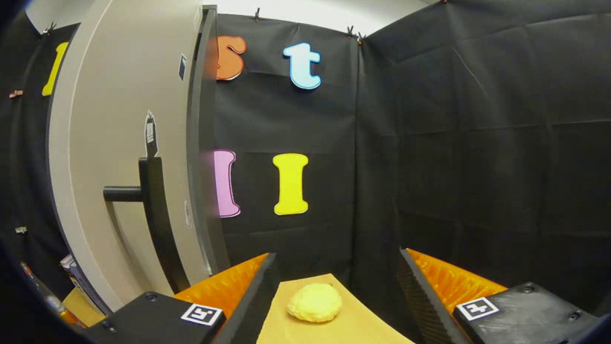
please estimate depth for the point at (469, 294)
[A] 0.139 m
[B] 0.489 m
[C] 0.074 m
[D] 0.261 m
C
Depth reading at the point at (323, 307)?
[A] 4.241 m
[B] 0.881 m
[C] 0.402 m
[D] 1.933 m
C
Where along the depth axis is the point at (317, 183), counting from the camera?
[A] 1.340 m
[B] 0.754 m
B
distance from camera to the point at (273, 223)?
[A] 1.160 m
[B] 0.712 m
B
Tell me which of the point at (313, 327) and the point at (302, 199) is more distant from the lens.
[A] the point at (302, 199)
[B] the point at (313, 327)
A
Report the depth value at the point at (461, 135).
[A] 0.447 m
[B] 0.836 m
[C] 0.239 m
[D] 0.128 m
A
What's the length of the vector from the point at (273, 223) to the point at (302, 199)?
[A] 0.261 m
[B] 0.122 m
B
